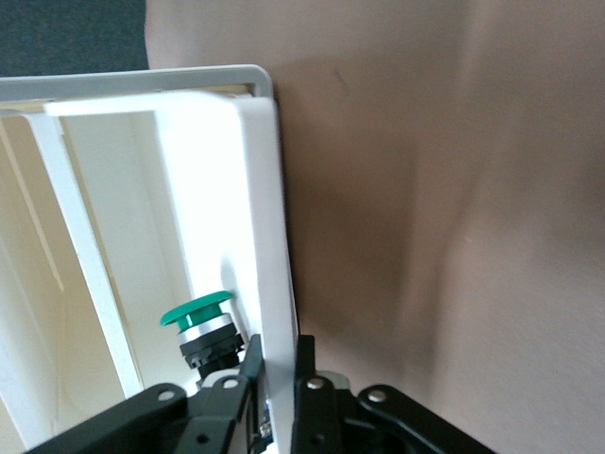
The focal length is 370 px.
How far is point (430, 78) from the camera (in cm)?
16.8
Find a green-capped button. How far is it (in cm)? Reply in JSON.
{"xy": [198, 311], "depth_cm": 18.4}
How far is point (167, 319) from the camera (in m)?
0.191
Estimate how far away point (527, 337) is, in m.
0.159
